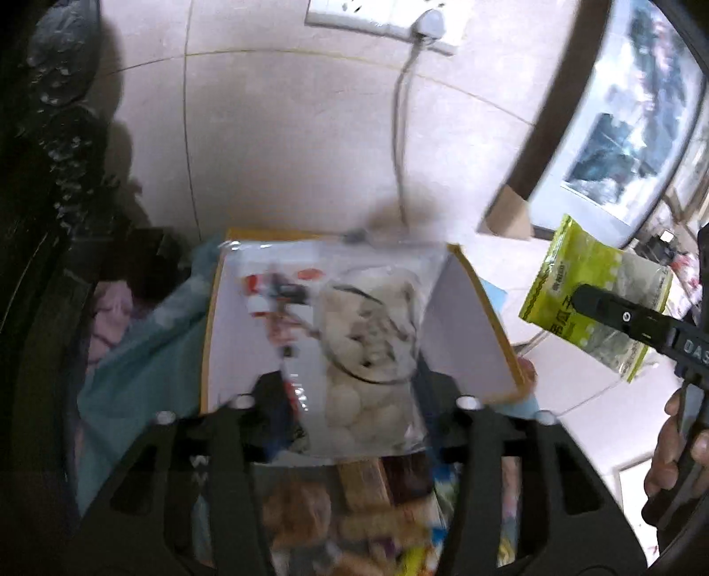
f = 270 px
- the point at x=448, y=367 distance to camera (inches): 14.6
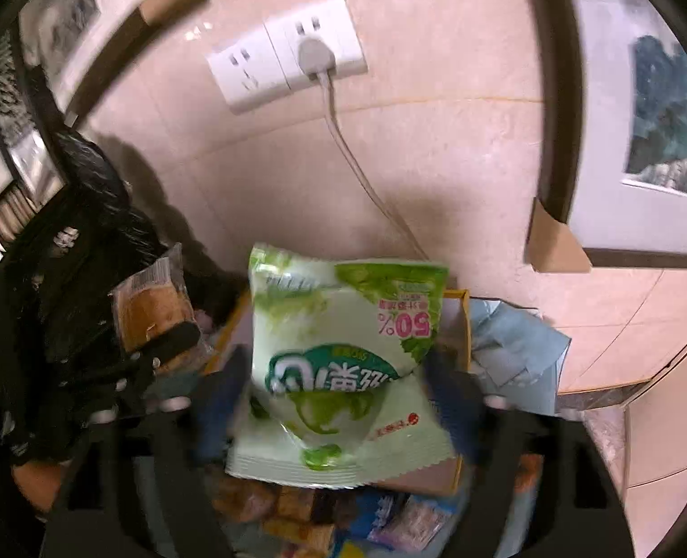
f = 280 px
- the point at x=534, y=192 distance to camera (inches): 9.9
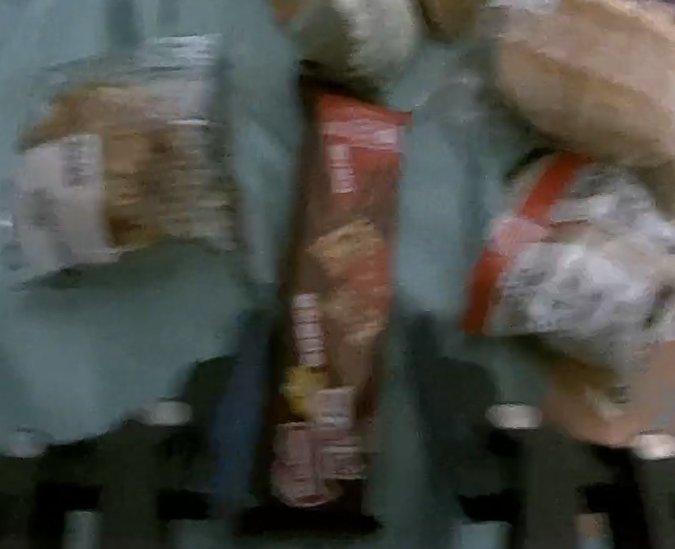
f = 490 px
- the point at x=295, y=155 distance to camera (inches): 5.5
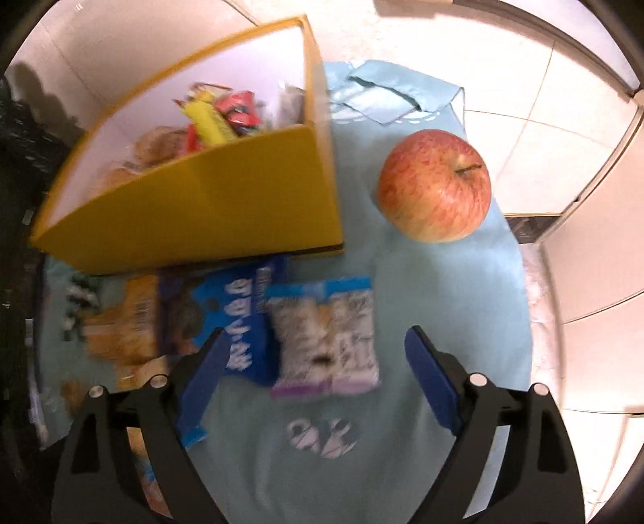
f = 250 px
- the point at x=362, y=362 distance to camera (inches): 6.1
